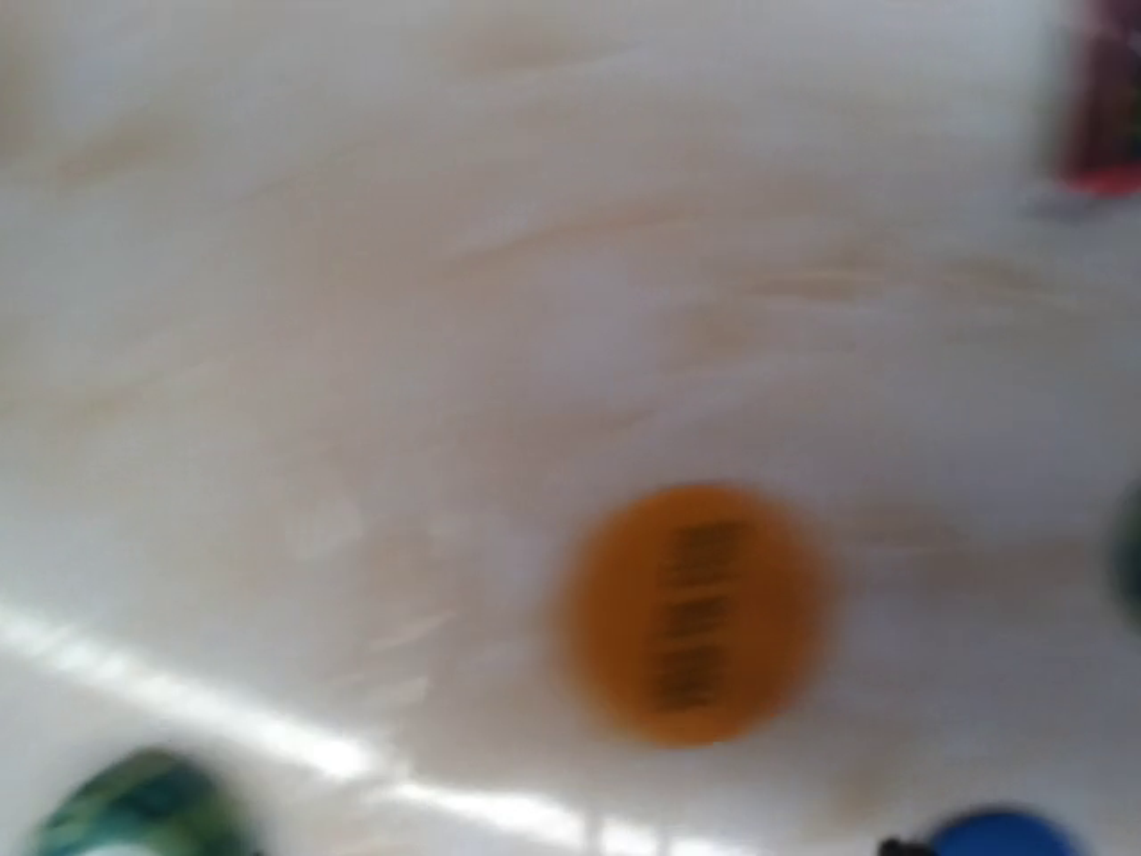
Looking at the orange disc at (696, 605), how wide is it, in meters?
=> 0.048
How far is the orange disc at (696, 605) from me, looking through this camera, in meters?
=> 0.167
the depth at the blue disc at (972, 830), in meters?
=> 0.166
